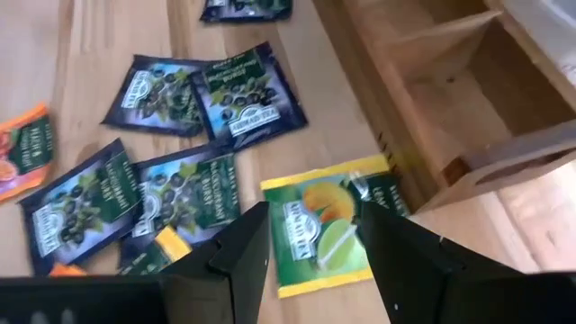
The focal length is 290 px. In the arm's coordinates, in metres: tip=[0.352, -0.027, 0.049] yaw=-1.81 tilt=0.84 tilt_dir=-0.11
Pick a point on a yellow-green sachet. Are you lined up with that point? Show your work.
Yellow-green sachet: at (337, 224)
Where the gripper would land if lowered vertically: (328, 243)
Error right in the picture ≈ 0.006 m
Error up in the picture ≈ 0.010 m
Picture right, in the arm's axes = (cos(yaw), sin(yaw)) = (cos(-1.81), sin(-1.81)) = (-0.237, -0.972)
Picture up, in the arm's axes = (-sin(yaw), cos(yaw)) = (0.972, -0.237)
Move = error right × picture right + error up × picture up = 0.006 × (-0.237, -0.972) + 0.010 × (0.972, -0.237) = (0.008, -0.008) m
New position = tip + move = (0.352, -0.027) + (0.008, -0.008) = (0.360, -0.035) m
Distance to move = √(0.008² + (-0.008)²) = 0.011 m
Lined up (within 0.02 m)? 0.011 < 0.02, so yes
